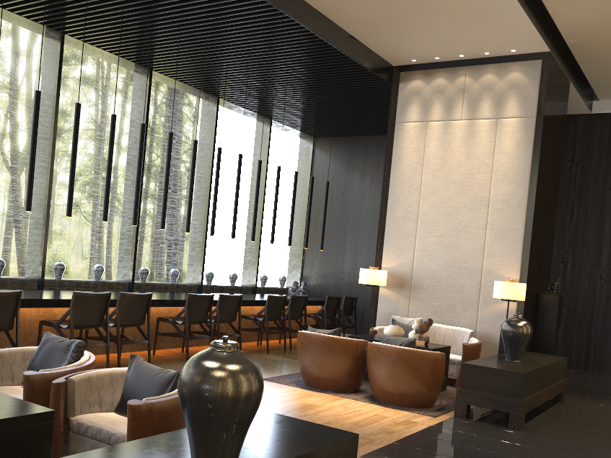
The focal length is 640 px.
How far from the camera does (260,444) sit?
8.69 feet

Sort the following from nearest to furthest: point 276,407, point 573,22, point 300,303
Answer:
point 276,407
point 573,22
point 300,303

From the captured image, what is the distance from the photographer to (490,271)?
8.09 meters

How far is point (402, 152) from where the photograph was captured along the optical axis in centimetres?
895

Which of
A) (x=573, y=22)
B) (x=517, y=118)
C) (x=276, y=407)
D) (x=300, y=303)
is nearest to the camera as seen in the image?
(x=276, y=407)

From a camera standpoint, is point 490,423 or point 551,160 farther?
point 551,160

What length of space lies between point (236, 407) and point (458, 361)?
577cm

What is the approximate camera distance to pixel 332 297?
1038 cm

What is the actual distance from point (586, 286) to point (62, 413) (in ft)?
29.5

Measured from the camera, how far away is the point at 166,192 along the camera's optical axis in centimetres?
837

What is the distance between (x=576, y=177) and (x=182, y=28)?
666cm

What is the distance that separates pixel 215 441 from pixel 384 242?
6.95 meters

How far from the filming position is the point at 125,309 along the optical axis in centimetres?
687

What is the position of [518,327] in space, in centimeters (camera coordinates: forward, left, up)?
(627, -212, -98)

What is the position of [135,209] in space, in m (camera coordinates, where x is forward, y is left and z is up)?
(7.95, 2.09, 0.23)

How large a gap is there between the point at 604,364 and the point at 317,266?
223 inches

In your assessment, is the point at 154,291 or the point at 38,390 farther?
the point at 154,291

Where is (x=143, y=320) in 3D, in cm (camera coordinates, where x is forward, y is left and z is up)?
(713, 181, -103)

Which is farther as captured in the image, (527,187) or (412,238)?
(412,238)

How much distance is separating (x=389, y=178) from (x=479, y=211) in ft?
4.57

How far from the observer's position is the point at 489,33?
7.62m

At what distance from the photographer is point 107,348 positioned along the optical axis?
21.7 feet

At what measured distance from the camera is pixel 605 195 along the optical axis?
10.2m
